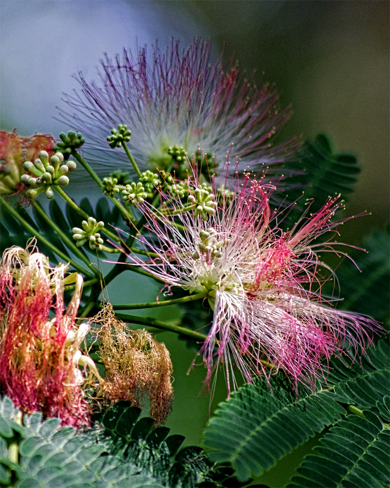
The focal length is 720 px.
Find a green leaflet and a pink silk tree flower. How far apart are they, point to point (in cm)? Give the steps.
Green leaflet: pixel (265, 425), depth ≈ 17.7 cm
Pink silk tree flower: pixel (255, 281), depth ≈ 19.8 cm
Difference in the image plane ≈ 3.4 cm
Depth difference = 19.8 - 17.7 = 2.1 cm
Distance = sqrt(difference in the image plane^2 + depth difference^2) = sqrt(3.4^2 + 2.1^2) = 4.0 cm
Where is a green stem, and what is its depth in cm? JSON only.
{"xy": [160, 303], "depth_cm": 19.3}
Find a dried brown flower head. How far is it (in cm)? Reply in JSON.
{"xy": [134, 366], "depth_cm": 18.8}
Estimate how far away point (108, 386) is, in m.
0.183
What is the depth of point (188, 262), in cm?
19.9
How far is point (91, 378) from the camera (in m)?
0.181
